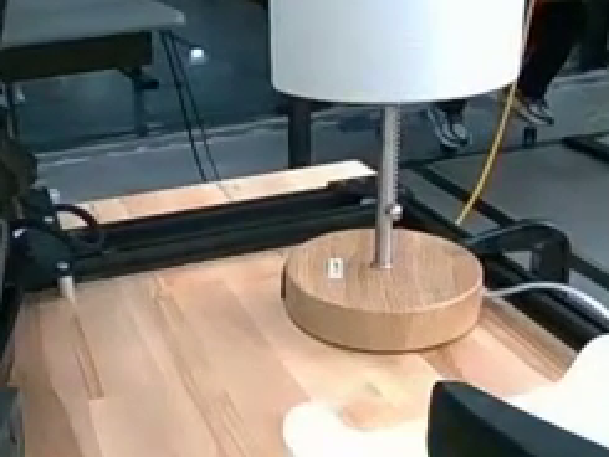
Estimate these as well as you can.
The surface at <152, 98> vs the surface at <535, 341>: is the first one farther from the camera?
Yes
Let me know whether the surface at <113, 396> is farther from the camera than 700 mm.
No
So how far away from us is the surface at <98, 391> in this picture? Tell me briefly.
It's 509 mm away.
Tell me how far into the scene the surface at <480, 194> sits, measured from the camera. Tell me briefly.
Roughly 2995 mm.
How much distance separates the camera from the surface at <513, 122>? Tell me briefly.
The camera is 3519 mm from the surface at <513, 122>.
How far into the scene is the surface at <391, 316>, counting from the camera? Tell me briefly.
Close to 545 mm.
